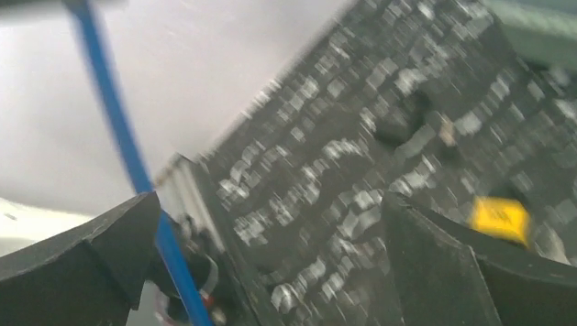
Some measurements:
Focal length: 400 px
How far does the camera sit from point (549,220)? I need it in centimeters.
About 39.6 centimeters.

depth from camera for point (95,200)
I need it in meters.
About 0.830 meters.

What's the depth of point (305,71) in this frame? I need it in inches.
About 29.2 inches.

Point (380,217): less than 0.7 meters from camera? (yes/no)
Yes.

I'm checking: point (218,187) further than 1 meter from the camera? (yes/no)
No.

